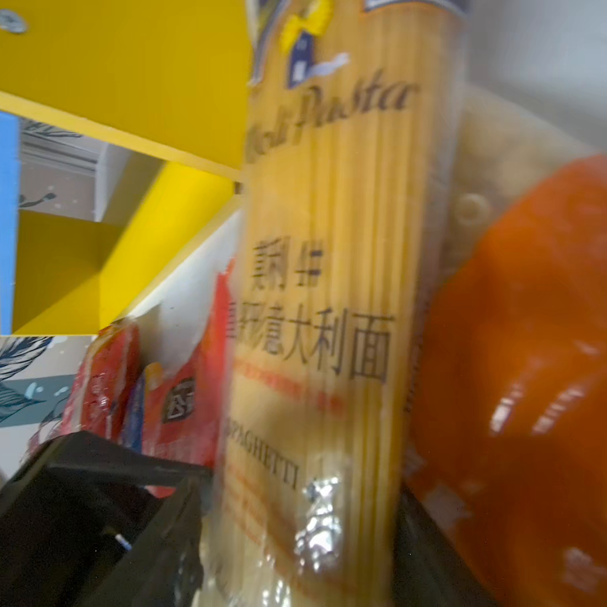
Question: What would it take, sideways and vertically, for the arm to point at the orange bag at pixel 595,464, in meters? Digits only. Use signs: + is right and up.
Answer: 0.056, 0.034

